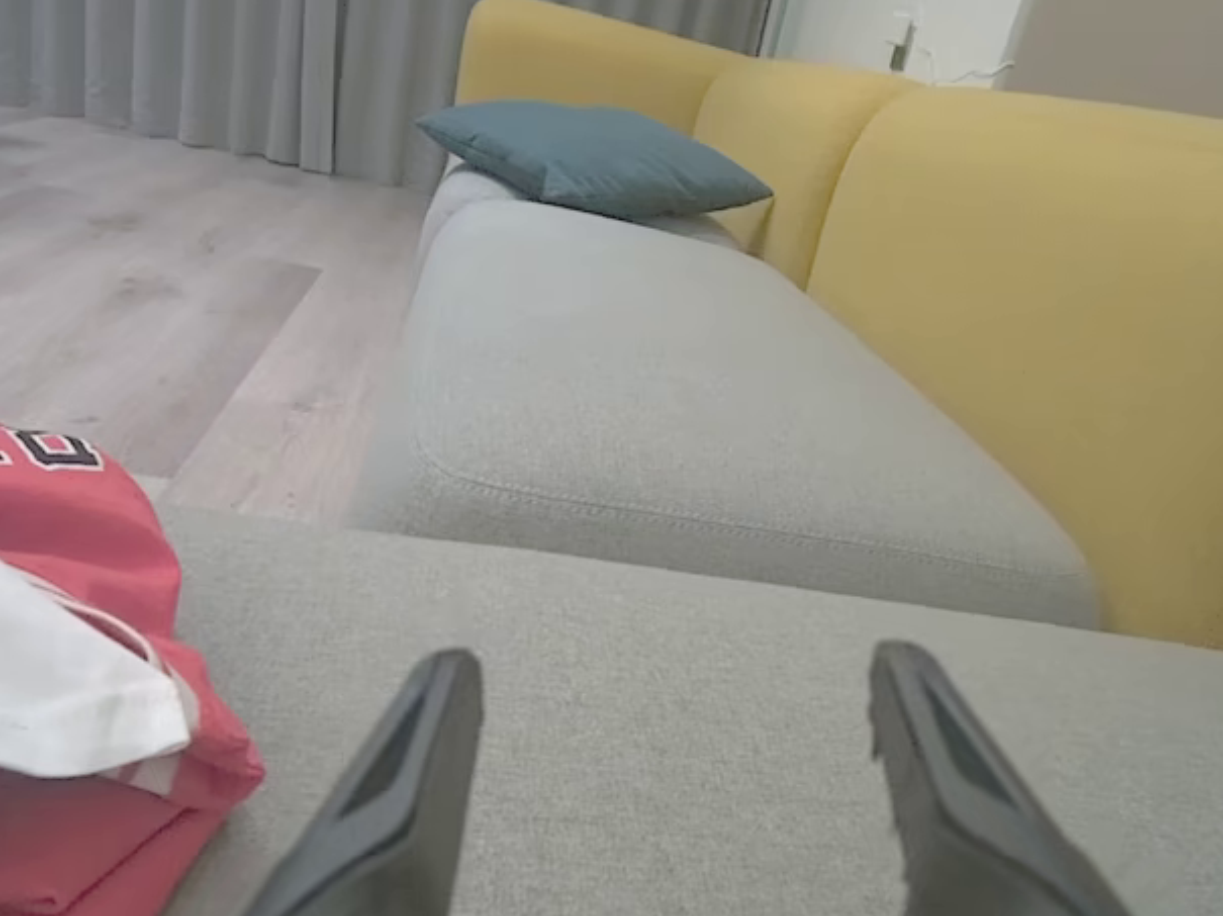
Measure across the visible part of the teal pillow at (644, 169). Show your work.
Actual size ~ 65.5 cm
Endpoints: (420, 119), (769, 198)
Size in pixels = sqrt((769 - 420)**2 + (198 - 119)**2) = 358 px
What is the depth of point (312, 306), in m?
2.03
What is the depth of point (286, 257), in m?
2.32
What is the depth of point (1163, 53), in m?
1.34
